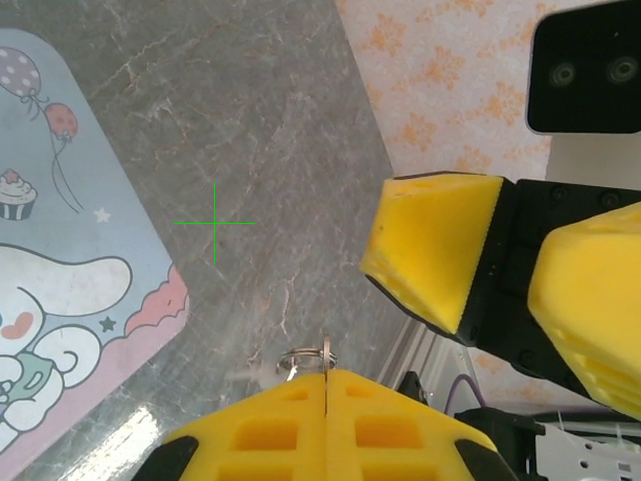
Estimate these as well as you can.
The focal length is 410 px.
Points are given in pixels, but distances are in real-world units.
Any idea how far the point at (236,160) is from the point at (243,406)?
Close to 28.1 centimetres.
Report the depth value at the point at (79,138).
Its depth is about 15.5 centimetres.
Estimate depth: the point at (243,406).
Depth: 7.4 centimetres.
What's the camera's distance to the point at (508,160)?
The depth is 57.1 centimetres.
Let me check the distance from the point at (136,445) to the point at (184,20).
Straight line: 29.5 centimetres.
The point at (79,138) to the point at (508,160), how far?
roughly 55.1 centimetres
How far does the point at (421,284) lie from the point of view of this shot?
I'd estimate 12.6 centimetres.
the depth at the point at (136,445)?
The depth is 22.9 centimetres.
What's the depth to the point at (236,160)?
Around 33.3 centimetres.
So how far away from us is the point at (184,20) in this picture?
31.0 centimetres from the camera.
